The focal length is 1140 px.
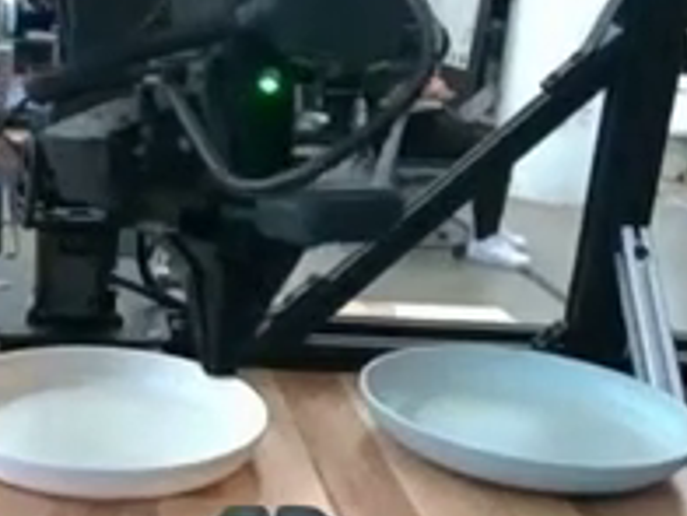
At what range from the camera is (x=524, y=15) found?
4.898 metres

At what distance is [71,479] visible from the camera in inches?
21.28

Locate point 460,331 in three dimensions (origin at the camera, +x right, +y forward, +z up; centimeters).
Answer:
(8.4, 86.6, -5.6)

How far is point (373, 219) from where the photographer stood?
475mm

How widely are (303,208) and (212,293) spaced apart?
88mm

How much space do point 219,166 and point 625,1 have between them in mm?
411

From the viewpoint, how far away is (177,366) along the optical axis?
0.687 metres

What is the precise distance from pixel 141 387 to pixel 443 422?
0.188m

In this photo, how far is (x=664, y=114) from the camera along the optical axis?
80.9 cm

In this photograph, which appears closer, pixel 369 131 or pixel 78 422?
pixel 369 131

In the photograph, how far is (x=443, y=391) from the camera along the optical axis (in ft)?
2.468

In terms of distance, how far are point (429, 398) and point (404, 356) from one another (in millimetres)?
32

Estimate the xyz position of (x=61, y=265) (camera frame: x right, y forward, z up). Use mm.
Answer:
(-187, 734, -4)

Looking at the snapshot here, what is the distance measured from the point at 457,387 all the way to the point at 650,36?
0.263 m

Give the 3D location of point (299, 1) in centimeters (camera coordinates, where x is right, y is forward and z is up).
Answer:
(-1.8, 44.4, 9.7)

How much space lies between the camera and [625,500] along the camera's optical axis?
24.61 inches

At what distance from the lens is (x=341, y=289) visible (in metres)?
0.781

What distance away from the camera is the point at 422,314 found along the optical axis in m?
0.875

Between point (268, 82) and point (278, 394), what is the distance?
306mm
